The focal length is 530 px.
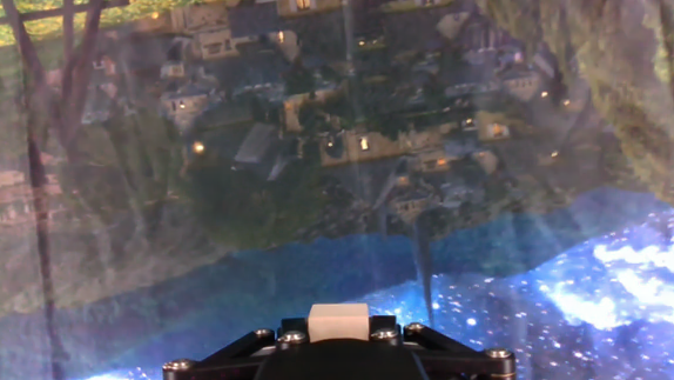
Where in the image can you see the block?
(338, 321)

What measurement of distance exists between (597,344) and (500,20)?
214mm

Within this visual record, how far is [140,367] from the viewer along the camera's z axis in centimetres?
34.5

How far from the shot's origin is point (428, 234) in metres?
0.340

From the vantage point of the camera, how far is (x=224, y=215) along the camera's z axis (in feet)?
1.126

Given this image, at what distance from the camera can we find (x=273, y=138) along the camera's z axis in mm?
342

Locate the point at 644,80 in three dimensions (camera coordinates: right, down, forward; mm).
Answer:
(195, -69, 335)

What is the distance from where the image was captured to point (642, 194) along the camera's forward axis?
336 millimetres

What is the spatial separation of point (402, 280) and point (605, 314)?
13.1cm

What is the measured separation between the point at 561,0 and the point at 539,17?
17 mm

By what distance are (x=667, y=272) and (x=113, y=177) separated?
360 millimetres

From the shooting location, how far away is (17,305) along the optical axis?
0.346 metres

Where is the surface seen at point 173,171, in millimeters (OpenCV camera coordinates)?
(-106, -12, 344)

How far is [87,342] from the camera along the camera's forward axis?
0.345 m

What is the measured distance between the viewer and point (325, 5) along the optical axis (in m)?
0.340
